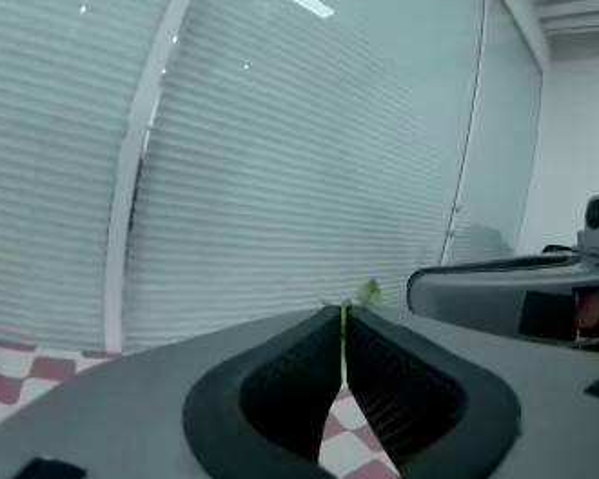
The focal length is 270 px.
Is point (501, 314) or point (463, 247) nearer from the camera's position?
point (501, 314)

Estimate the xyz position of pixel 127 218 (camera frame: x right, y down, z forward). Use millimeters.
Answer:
(-309, -26, 468)

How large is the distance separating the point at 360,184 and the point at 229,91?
1.389ft

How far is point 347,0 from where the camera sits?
53.4 centimetres

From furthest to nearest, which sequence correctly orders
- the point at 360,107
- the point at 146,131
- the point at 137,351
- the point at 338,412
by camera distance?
the point at 360,107, the point at 137,351, the point at 338,412, the point at 146,131

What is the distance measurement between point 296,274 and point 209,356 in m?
0.650

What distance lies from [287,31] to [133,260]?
592 mm

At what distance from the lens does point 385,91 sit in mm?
681

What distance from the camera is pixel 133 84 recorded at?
16.32 inches

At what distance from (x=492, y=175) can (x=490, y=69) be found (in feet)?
1.746

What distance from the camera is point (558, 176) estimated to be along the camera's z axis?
1385mm

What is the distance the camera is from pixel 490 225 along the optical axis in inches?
49.74

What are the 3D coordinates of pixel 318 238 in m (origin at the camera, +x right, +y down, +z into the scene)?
(0.049, -0.001, 0.726)

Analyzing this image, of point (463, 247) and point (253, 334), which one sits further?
point (463, 247)

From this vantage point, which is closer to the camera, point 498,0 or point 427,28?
point 427,28

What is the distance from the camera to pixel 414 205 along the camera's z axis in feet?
2.905

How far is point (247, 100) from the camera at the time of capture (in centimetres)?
52.8

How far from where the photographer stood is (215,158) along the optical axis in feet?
1.775

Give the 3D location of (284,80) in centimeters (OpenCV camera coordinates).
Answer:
(-4.3, -35.1, 54.6)

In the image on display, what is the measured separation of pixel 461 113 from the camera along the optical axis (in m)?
0.887

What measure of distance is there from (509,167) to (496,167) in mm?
201

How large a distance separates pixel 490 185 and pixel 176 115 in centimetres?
138.2

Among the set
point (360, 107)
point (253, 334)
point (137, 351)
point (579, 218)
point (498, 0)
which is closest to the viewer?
point (253, 334)
